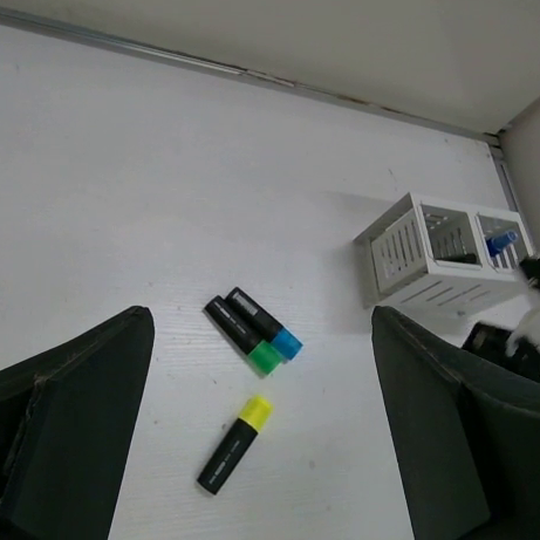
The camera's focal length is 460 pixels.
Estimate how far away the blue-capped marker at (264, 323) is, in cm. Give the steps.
Physical size ~ 10.3 cm
Endpoints: (230, 292), (296, 352)
Size in pixels = sqrt((296 - 230)**2 + (352 - 292)**2) = 89 px
Depth = focal length * physical size / size in pixels = 460 * 10.3 / 89 = 53.2 cm
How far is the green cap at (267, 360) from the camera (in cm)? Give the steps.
Physical size ~ 3.1 cm
Endpoints: (255, 348), (275, 368)
Size in pixels = sqrt((275 - 255)**2 + (368 - 348)**2) = 28 px
Depth = focal length * physical size / size in pixels = 460 * 3.1 / 28 = 50.9 cm
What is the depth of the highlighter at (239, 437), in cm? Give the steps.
Physical size ~ 10.5 cm
Endpoints: (205, 489), (265, 399)
Size in pixels = sqrt((265 - 205)**2 + (489 - 399)**2) = 108 px
Depth = focal length * physical size / size in pixels = 460 * 10.5 / 108 = 44.7 cm
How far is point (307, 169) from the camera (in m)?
0.674
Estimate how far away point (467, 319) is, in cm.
68.0
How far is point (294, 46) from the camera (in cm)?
68.6
